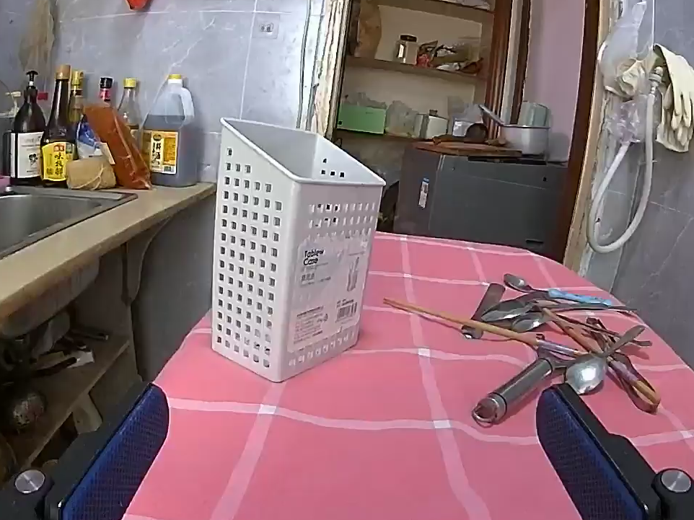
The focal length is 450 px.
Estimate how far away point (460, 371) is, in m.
0.33
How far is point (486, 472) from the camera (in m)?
0.21
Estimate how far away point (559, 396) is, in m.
0.10
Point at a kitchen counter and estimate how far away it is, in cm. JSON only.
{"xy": [0, 275], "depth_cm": 36.0}
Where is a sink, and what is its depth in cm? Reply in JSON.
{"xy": [22, 217], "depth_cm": 71.7}
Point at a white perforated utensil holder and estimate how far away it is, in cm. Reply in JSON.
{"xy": [291, 256], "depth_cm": 26.8}
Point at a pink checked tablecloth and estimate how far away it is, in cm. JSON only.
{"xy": [360, 477], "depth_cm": 19.5}
